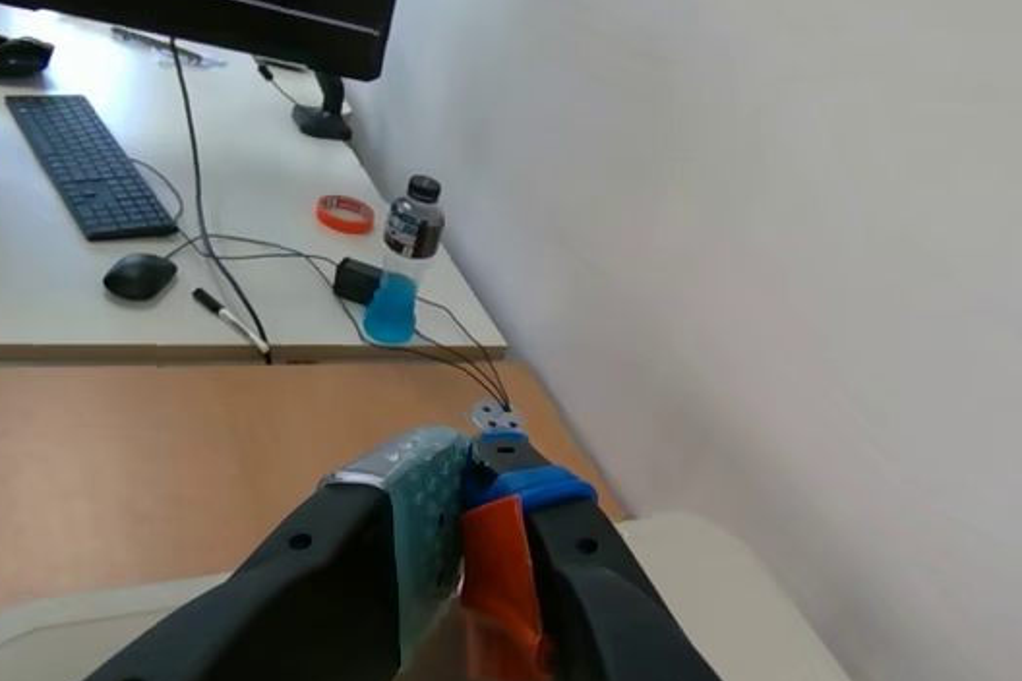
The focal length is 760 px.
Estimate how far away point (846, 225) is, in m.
0.660
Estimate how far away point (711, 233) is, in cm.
79.1
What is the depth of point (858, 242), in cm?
65.2
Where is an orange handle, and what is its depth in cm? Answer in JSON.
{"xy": [500, 596], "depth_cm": 10.6}
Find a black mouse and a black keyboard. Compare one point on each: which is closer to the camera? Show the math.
Black mouse: at (138, 277), depth ~ 89.9 cm
Black keyboard: at (90, 163), depth ~ 106.0 cm
Comparison: 89.9 < 106.0
Closer: black mouse
